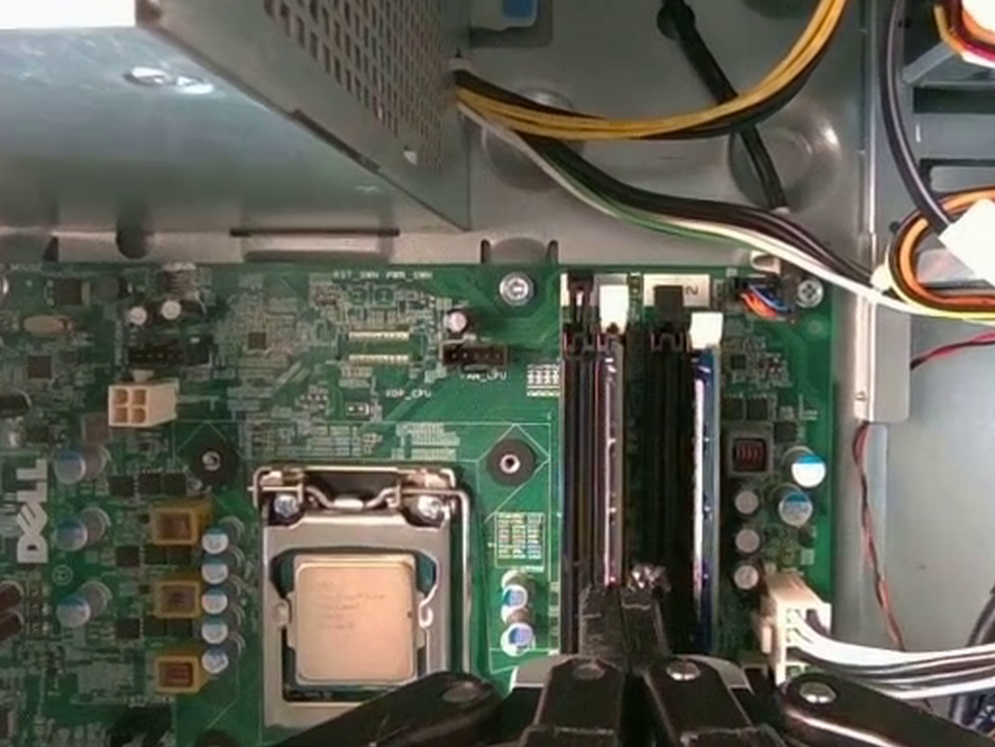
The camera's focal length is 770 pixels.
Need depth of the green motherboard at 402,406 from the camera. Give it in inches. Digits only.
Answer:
7.6
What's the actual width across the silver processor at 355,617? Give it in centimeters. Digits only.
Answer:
3.0
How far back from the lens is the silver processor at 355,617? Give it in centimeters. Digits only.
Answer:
18.7
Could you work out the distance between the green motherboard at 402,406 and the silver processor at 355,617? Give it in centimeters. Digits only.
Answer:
5.3
